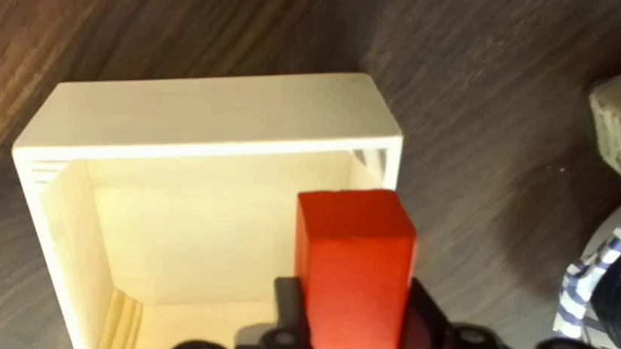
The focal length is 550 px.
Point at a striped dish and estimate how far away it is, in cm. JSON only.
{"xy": [572, 301], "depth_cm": 27.5}
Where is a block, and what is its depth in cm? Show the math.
Position in the image: (355, 279)
Endpoints: (303, 295), (408, 295)
Span in pixels = 408 - 303 = 105 px
Physical span ≈ 2.9 cm
Distance = focal length * physical span / span in pixels = 550 * 2.9 / 105 = 15.2 cm
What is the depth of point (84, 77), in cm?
23.1
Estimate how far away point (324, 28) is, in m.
0.222
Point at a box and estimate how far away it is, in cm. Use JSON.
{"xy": [210, 118], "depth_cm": 20.0}
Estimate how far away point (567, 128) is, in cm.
25.2
